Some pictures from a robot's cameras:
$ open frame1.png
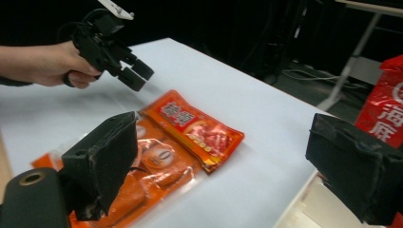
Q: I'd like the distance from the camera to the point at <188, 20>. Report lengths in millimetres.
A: 1581 millimetres
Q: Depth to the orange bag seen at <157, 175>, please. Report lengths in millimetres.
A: 267 millimetres
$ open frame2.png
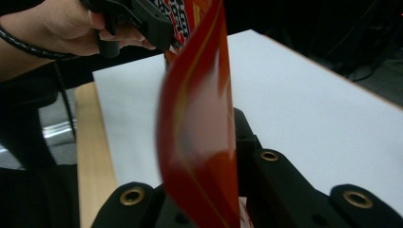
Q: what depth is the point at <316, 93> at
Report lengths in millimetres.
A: 426 millimetres
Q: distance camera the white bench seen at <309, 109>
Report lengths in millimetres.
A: 393 millimetres
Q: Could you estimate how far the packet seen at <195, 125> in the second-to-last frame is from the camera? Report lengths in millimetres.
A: 353 millimetres
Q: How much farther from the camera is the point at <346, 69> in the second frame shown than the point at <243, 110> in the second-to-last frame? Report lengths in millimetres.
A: 1121 millimetres
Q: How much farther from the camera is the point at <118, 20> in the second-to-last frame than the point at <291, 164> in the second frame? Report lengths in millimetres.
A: 264 millimetres
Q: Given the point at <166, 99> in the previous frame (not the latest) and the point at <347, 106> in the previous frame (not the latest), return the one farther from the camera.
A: the point at <347, 106> in the previous frame (not the latest)
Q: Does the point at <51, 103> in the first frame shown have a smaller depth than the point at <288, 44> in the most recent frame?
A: yes
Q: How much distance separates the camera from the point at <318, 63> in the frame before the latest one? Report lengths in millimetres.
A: 1991 millimetres
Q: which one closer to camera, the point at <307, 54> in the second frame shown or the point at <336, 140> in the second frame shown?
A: the point at <336, 140> in the second frame shown
